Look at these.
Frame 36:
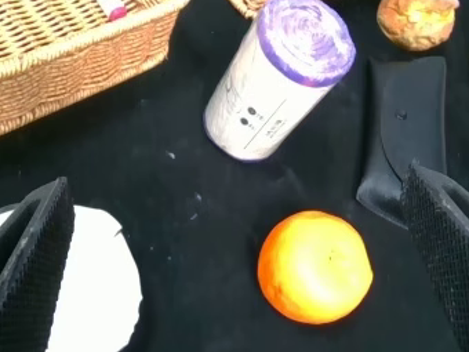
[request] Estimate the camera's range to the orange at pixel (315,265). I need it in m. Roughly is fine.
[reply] 0.28
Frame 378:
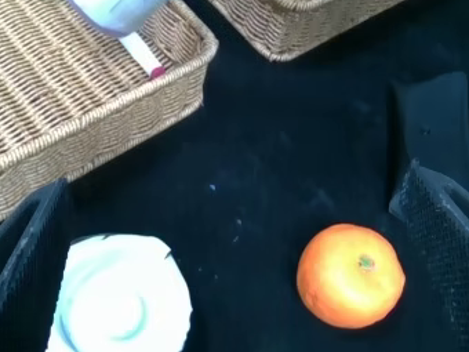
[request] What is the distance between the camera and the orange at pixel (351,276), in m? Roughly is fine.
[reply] 0.31
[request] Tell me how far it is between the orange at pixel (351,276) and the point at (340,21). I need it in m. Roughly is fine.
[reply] 0.30
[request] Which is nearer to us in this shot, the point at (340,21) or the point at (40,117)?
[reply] point at (40,117)
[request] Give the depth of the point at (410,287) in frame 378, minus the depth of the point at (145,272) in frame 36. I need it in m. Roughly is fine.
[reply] 0.08
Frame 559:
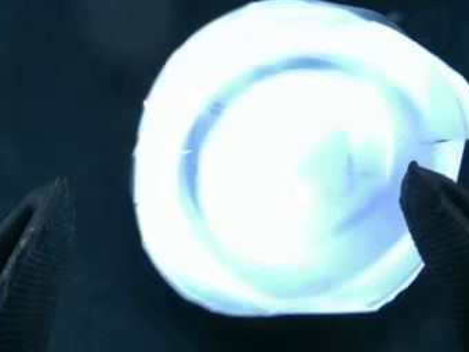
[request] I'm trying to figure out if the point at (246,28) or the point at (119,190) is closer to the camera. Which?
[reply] point at (246,28)
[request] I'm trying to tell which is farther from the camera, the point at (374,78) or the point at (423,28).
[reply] point at (423,28)
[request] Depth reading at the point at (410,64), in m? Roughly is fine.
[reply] 0.13
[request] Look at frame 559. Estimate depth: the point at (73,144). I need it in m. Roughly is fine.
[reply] 0.16
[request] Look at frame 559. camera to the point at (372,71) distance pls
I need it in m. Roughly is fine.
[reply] 0.14
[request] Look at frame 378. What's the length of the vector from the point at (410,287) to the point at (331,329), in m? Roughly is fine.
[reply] 0.08
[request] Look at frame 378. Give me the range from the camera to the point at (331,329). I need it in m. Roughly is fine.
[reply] 0.33
